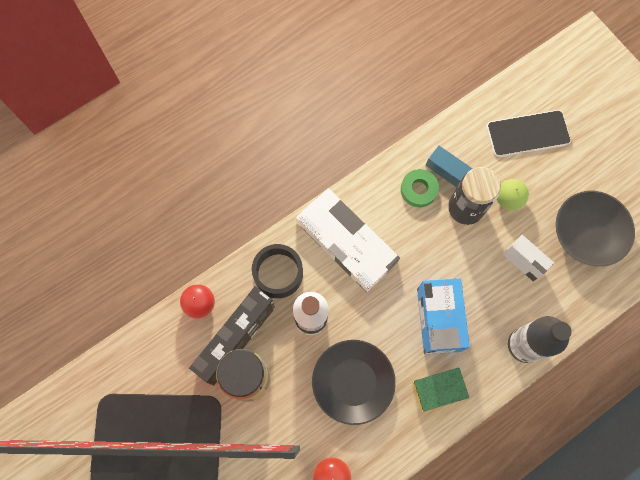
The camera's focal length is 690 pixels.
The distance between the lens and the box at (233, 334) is 1.18 metres.
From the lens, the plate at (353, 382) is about 1.24 metres away.
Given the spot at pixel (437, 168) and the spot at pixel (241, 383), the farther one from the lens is the spot at pixel (437, 168).
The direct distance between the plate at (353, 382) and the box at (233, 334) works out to 0.24 metres.
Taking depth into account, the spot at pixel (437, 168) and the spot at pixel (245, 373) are 0.54 metres apart.
